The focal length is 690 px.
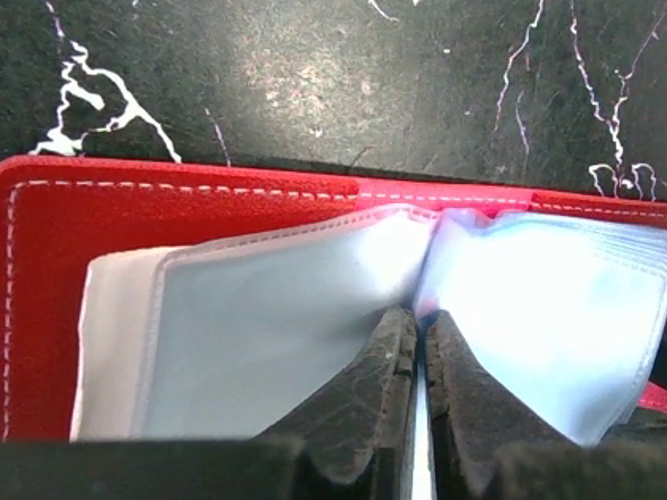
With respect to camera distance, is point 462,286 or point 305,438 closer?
point 305,438

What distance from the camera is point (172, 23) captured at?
0.109 meters

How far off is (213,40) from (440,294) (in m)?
0.065

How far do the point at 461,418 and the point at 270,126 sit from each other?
6.2 centimetres

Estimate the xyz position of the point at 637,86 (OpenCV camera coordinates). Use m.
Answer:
(0.068, -0.036, 0.144)

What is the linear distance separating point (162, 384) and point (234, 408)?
1.5 cm

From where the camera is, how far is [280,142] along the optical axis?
0.405ft

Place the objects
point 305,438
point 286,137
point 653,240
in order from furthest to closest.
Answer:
point 653,240, point 286,137, point 305,438

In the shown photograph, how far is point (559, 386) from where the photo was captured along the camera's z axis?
157 millimetres

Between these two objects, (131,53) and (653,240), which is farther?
(653,240)

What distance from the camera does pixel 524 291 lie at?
0.145 meters

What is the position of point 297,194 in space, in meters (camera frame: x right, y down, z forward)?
(-0.006, -0.010, 0.126)

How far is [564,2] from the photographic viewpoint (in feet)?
0.424

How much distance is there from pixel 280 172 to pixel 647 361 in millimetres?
103

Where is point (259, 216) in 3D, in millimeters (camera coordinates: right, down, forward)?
(-12, -6, 125)

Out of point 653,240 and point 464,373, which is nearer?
point 464,373

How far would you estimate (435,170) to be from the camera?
13.7 cm

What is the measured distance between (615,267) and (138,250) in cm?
10.1

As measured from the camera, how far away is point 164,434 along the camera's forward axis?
0.419 ft

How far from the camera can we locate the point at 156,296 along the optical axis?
0.387 ft

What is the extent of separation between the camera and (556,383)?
15.7cm

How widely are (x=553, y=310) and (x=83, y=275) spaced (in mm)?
95

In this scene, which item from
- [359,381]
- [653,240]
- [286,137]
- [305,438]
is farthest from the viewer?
[653,240]
